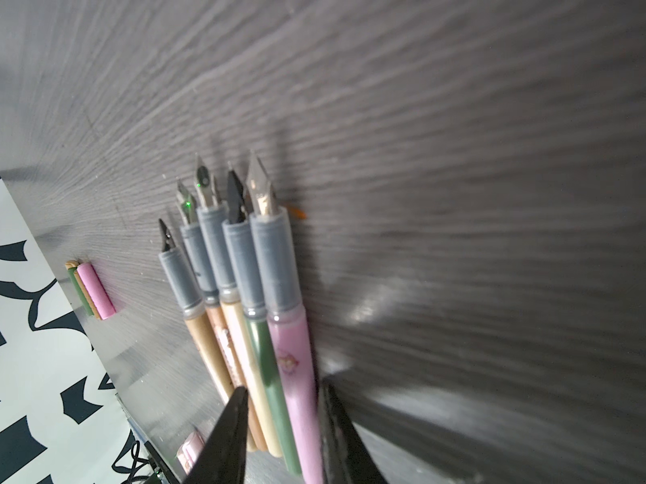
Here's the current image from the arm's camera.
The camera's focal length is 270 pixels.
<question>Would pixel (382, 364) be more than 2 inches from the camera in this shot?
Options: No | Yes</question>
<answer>Yes</answer>
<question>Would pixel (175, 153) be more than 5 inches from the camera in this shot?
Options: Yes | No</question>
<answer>No</answer>
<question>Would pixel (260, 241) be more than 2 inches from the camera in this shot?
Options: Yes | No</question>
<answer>Yes</answer>
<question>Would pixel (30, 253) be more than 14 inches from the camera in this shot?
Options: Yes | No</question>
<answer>Yes</answer>
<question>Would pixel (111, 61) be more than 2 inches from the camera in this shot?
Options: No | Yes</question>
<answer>Yes</answer>
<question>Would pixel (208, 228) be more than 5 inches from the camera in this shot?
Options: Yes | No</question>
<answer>No</answer>
